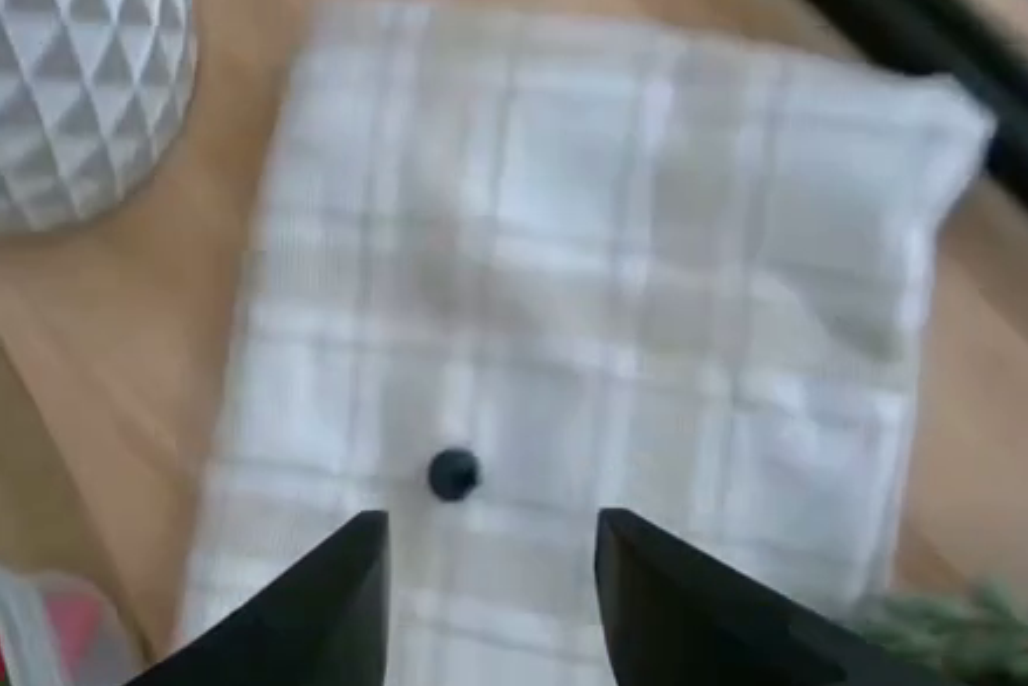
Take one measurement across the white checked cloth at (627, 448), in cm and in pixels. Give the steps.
True span ≈ 19.6 cm
Opposite edges: (229, 372), (898, 501)
Apparent span = √((898 - 229)² + (501 - 372)²) = 681 px
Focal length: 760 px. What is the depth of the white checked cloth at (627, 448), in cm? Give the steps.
Distance from the camera = focal length × true span / apparent span = 760 × 19.6 / 681 = 21.9 cm
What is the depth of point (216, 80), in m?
0.261
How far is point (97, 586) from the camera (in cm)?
25.4
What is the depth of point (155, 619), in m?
0.255
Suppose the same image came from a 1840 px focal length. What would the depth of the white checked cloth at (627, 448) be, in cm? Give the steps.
Distance from the camera = focal length × true span / apparent span = 1840 × 19.6 / 681 = 53.0 cm
